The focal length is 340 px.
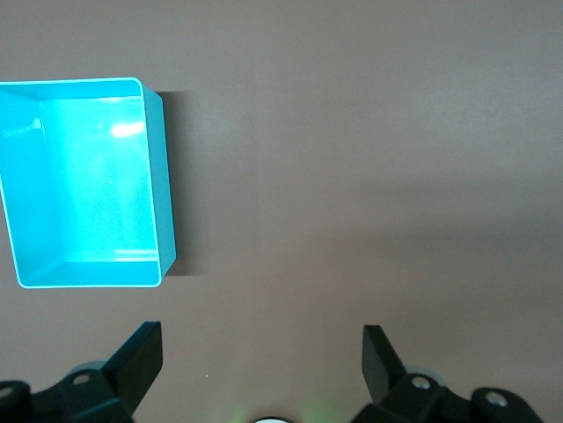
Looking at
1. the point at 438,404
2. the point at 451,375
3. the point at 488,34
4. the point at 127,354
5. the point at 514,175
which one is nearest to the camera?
the point at 438,404

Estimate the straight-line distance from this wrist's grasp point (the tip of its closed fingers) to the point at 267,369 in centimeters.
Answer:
57.8

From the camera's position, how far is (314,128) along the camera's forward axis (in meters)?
0.589

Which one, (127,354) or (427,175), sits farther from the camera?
(427,175)

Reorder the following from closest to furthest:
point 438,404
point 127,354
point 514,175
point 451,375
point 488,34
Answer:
point 438,404 → point 127,354 → point 488,34 → point 514,175 → point 451,375

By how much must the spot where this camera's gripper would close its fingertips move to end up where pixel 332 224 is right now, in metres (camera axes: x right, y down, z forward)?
(0.097, -0.046, 0.457)

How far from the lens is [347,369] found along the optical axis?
0.680 meters

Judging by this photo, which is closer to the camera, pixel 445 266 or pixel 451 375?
pixel 445 266

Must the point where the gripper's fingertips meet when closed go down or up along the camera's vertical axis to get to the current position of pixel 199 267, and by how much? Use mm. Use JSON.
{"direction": "down", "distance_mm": 36}

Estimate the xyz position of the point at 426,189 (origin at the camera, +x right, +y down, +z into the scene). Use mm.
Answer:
(252, -47, 605)

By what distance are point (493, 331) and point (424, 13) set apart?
1.934 ft

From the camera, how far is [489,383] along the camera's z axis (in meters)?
0.677

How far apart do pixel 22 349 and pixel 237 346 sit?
44.2cm

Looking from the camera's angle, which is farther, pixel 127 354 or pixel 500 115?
pixel 500 115

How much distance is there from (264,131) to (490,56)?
39.5 cm

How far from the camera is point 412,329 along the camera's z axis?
0.658 m

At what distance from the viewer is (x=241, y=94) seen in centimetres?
58.2

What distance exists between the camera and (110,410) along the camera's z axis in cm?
8.7

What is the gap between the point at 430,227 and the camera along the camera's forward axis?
2.028 feet

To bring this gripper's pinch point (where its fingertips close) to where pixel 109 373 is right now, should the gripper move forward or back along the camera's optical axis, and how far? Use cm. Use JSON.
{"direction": "back", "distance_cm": 4.9}

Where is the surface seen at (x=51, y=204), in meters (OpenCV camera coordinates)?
(-0.430, -0.019, 0.624)

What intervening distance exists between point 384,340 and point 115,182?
60.7cm

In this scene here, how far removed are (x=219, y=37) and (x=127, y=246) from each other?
410mm

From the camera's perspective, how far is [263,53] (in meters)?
0.568

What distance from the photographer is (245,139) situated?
59.7 centimetres

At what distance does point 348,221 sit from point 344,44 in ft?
0.985

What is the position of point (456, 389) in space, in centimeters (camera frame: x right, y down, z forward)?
(34.7, 35.0, 68.2)
